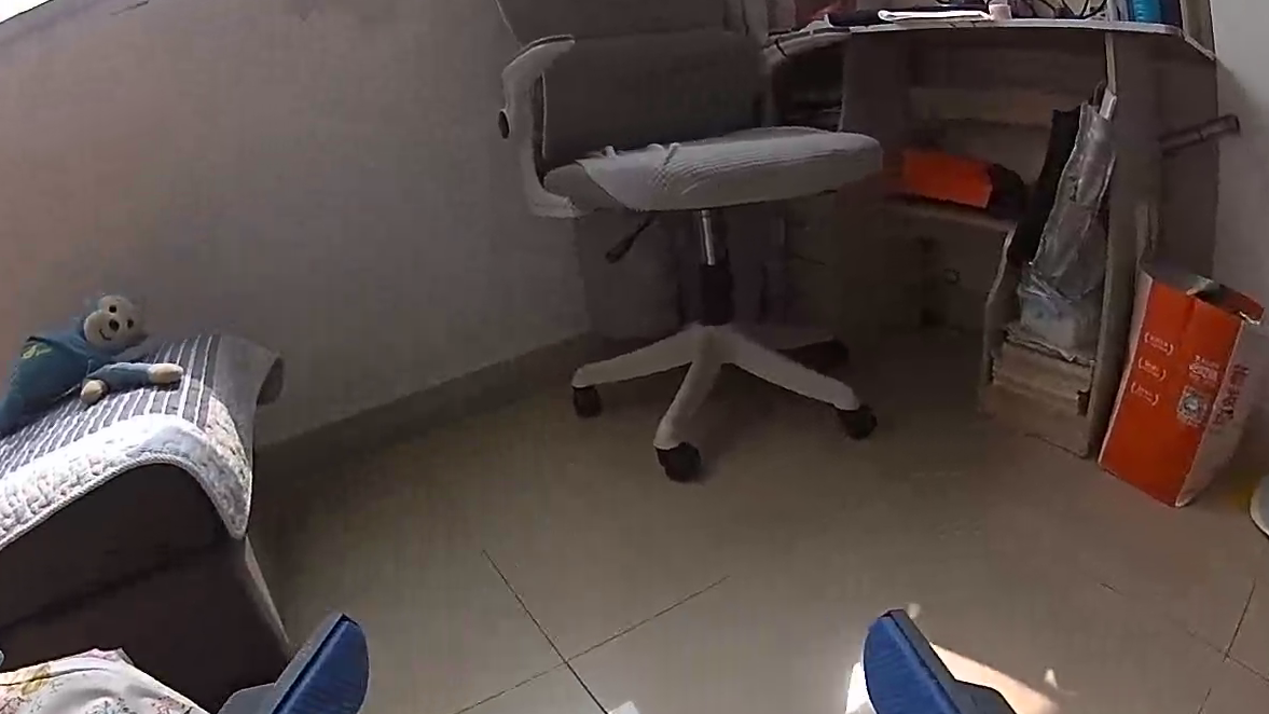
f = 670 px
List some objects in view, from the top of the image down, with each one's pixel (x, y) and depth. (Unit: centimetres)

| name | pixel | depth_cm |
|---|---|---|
| wooden desk | [984, 88] | 106.7 |
| clear plastic packaging | [1060, 290] | 85.1 |

